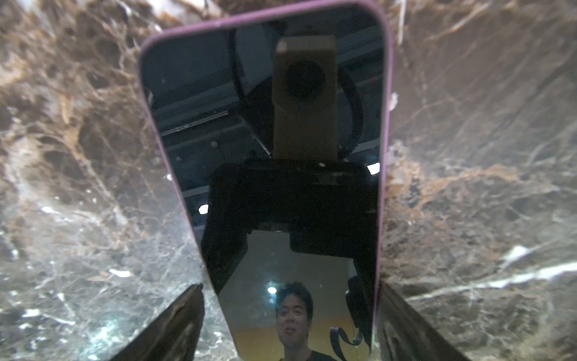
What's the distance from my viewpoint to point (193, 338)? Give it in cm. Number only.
8.6
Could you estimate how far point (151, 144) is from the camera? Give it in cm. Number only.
7.5
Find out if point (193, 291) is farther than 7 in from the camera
No.
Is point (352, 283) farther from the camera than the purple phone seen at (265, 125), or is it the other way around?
point (352, 283)
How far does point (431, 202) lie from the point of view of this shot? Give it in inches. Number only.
3.0
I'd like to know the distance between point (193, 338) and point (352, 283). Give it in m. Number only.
0.073
